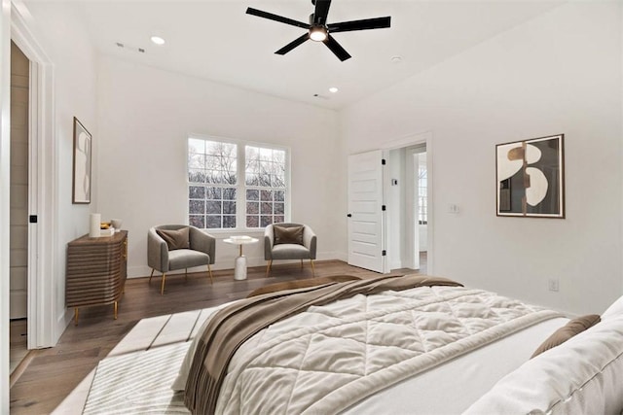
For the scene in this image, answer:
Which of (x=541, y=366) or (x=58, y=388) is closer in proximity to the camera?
(x=541, y=366)

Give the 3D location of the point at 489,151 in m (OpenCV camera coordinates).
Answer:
(2.05, -0.65, 3.45)

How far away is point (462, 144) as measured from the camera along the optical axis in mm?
3730

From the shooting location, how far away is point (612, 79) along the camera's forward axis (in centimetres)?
258

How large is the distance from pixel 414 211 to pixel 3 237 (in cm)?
508

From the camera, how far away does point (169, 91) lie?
4.50m

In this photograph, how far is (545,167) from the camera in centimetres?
296

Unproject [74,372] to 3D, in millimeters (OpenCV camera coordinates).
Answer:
(-1491, 1041, 1880)

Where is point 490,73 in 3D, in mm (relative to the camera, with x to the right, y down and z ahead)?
(2069, -1556, 3461)

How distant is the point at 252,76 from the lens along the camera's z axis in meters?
4.56

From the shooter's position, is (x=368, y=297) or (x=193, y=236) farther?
(x=193, y=236)

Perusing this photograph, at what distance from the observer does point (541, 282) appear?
301 cm

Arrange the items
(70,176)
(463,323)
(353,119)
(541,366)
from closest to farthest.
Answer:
1. (541,366)
2. (463,323)
3. (70,176)
4. (353,119)

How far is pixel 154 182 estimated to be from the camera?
439cm

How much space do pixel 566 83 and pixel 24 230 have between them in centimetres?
519

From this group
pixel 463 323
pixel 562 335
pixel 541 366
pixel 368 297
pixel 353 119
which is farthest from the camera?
pixel 353 119

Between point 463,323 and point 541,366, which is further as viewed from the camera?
point 463,323

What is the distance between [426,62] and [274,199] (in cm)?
322

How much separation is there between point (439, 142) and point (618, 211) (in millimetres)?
1953

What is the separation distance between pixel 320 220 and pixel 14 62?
14.9 feet

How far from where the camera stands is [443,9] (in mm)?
2959

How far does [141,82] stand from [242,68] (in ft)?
4.82

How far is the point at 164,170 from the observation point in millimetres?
4465
